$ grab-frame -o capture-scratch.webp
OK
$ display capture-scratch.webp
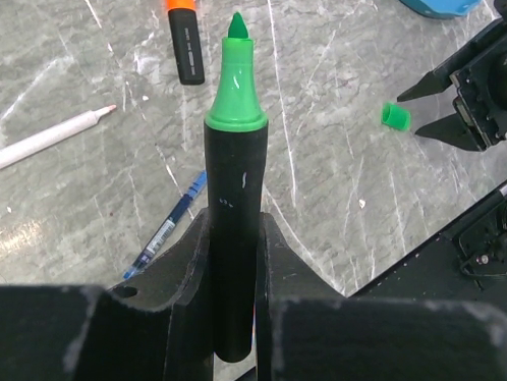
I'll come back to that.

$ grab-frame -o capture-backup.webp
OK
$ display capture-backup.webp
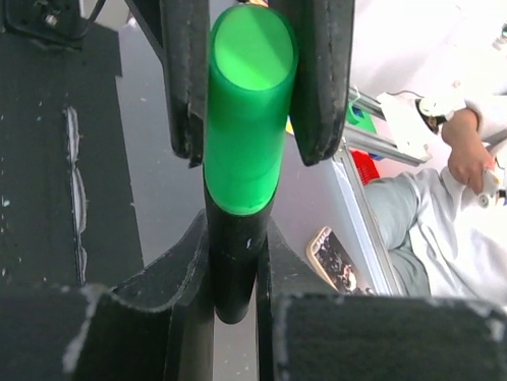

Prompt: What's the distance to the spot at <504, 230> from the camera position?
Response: 927 mm

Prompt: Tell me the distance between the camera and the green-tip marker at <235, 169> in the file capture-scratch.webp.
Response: 100 mm

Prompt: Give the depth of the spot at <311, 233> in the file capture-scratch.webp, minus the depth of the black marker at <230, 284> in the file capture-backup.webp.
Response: 286 mm

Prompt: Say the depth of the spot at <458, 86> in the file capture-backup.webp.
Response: 879 mm

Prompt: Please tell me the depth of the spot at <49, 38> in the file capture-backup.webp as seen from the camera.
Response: 370 mm

